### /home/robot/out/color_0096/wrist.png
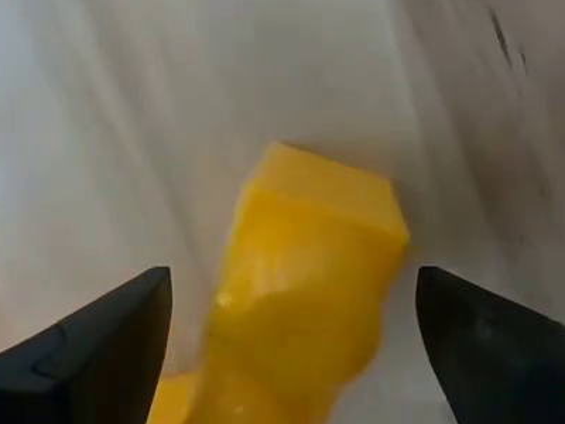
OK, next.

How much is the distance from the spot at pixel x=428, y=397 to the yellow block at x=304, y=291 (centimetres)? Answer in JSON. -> {"value_cm": 7.7}
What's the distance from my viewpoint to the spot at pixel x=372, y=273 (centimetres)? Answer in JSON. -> {"value_cm": 8.7}
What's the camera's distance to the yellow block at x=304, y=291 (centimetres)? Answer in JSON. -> {"value_cm": 8.6}
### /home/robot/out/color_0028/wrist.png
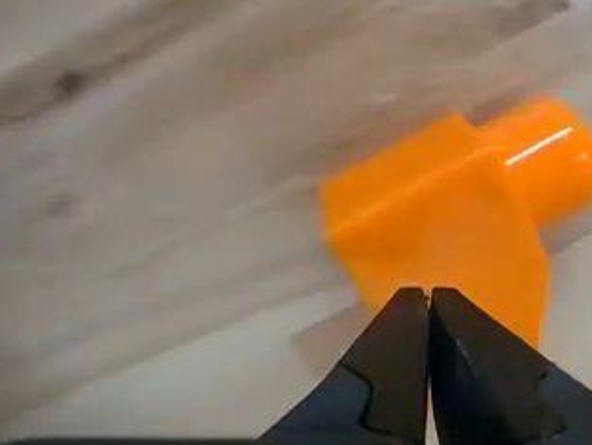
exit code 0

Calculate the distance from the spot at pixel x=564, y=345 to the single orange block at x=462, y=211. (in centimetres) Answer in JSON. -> {"value_cm": 7.3}
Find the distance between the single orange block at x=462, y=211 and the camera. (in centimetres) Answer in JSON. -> {"value_cm": 12.1}
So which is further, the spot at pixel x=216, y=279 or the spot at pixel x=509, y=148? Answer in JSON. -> {"value": "spot at pixel x=216, y=279"}
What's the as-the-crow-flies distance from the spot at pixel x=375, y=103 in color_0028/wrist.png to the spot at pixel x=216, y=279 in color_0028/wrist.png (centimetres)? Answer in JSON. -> {"value_cm": 5.9}
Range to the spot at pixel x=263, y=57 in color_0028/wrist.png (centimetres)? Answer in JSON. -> {"value_cm": 13.8}
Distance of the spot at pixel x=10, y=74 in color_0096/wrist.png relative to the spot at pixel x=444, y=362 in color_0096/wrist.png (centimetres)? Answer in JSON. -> {"value_cm": 13.0}
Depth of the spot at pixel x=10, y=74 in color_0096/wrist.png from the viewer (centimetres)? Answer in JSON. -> {"value_cm": 12.0}
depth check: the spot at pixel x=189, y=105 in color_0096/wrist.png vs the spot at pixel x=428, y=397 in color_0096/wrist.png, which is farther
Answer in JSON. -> {"value": "spot at pixel x=428, y=397 in color_0096/wrist.png"}
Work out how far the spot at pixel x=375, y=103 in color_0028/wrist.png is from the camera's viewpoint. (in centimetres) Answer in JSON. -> {"value_cm": 14.1}
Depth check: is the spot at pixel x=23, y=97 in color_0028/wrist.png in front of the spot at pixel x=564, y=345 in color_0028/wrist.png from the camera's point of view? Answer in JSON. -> {"value": true}
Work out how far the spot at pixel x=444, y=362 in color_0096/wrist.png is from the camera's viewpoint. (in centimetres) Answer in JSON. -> {"value_cm": 9.5}
